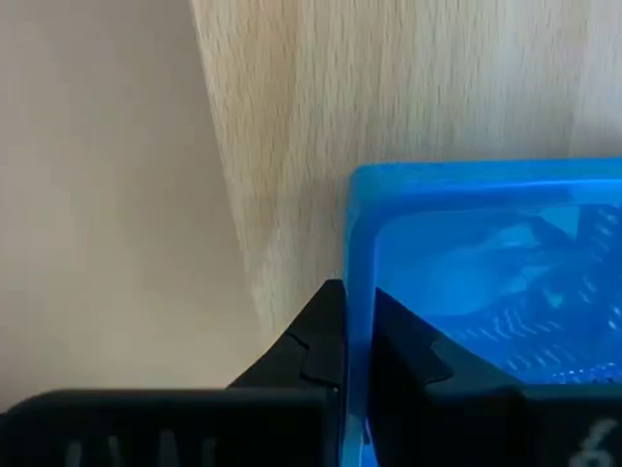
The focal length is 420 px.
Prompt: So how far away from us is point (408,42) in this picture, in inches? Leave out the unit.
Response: 4.4

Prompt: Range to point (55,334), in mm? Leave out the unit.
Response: 180

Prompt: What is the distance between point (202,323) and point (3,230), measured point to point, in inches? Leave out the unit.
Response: 3.3

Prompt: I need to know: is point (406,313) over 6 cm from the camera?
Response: yes

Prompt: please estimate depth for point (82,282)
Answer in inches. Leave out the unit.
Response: 6.8

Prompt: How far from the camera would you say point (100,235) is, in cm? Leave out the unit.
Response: 16.7

